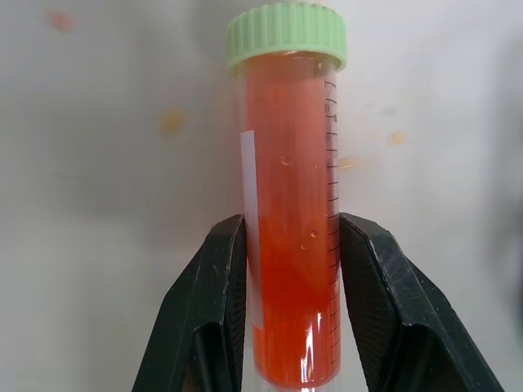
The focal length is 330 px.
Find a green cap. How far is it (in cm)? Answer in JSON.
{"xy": [280, 26], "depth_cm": 8.0}
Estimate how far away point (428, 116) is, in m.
0.120
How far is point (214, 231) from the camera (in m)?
0.091
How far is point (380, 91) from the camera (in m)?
0.116
